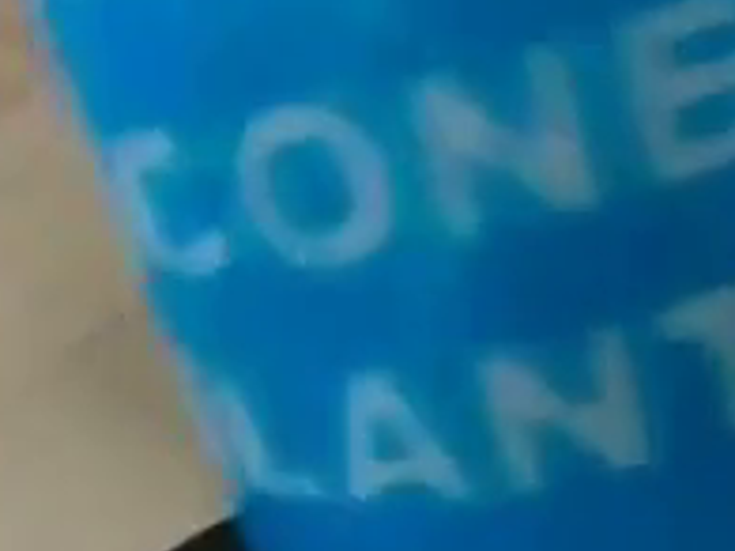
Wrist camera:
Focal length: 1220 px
Q1. Please compute the straight-line distance between the surface at x=5, y=5 and the surface at x=322, y=100. A rough figure will do.
A1. 44 millimeters

Q2. The surface at x=473, y=118 and the surface at x=9, y=417: how much farther off is the second one? A rough figure will do.
A2. 51 millimeters

Q3. Which is further into the scene, the surface at x=5, y=5 or the surface at x=725, y=450?
A3. the surface at x=5, y=5

